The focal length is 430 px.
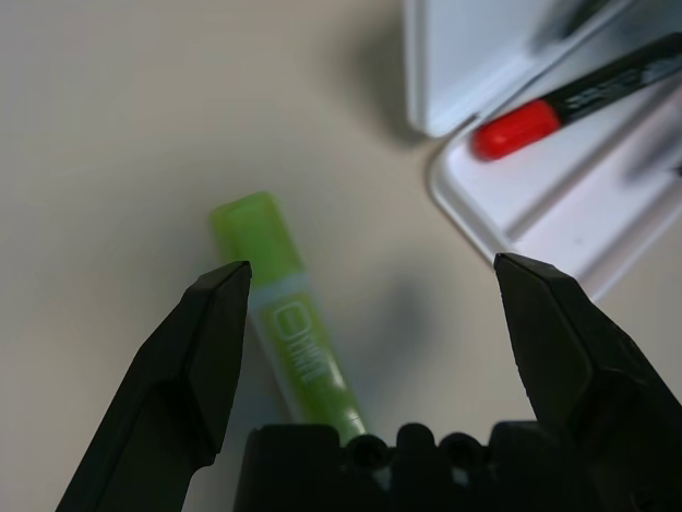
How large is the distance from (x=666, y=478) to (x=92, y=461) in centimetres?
8.6

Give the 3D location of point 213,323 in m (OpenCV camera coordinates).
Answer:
(-0.028, 0.015, 0.094)

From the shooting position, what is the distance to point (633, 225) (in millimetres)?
200

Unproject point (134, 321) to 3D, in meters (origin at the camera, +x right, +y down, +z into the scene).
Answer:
(-0.073, 0.023, 0.152)

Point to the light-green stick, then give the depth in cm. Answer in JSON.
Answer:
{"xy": [287, 321], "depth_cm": 15.6}

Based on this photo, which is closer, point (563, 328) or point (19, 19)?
point (563, 328)

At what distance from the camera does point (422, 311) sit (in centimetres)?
17.3

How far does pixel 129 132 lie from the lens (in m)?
0.168

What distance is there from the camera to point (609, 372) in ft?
0.239

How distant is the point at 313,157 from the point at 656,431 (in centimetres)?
14.5

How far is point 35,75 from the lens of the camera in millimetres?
166

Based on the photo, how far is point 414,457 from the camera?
61 mm

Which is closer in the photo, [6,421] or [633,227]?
[6,421]

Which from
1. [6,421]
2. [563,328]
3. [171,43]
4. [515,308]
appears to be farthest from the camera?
[171,43]

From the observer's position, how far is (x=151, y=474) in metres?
0.071

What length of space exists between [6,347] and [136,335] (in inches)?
1.63

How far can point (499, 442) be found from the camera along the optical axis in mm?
62

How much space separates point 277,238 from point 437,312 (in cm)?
7.0
